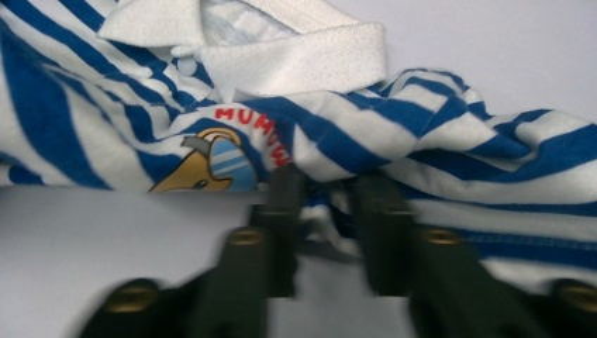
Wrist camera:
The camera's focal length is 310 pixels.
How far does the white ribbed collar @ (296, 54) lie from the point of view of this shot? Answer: approx. 10.5 centimetres
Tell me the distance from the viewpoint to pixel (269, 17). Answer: approx. 12.5 centimetres
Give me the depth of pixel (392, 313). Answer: approx. 9.5 centimetres
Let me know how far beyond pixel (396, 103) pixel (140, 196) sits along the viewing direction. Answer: approx. 2.1 centimetres
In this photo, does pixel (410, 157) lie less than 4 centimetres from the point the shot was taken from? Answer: no
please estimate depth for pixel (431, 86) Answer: approx. 8.9 centimetres
